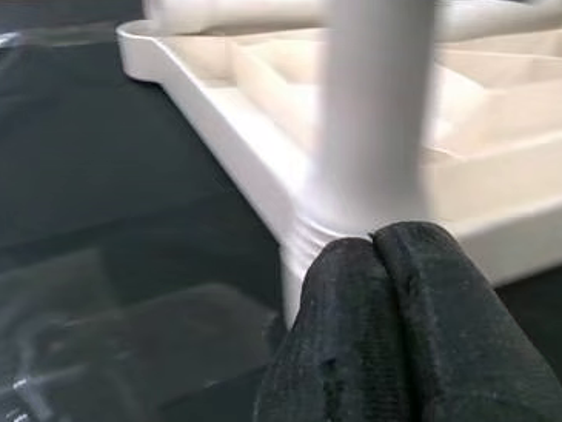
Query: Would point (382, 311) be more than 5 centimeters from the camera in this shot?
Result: yes
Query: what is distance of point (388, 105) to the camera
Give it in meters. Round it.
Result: 0.18
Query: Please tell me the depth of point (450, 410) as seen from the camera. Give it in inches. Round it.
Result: 2
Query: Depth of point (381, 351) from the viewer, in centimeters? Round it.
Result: 7
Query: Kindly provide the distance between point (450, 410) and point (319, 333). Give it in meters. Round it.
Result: 0.02
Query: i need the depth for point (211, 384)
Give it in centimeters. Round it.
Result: 23
